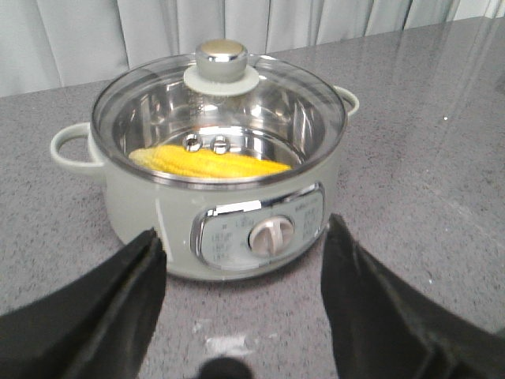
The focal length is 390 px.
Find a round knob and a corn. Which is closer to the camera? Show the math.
Round knob: at (271, 236), depth ≈ 30.0 cm
Corn: at (169, 158), depth ≈ 37.9 cm
Depths: 30.0 < 37.9
Answer: round knob
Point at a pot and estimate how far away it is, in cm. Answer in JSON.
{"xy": [222, 99], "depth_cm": 32.7}
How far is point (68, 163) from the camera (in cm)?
31.8
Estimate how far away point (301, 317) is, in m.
0.349
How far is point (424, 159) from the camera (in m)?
0.546
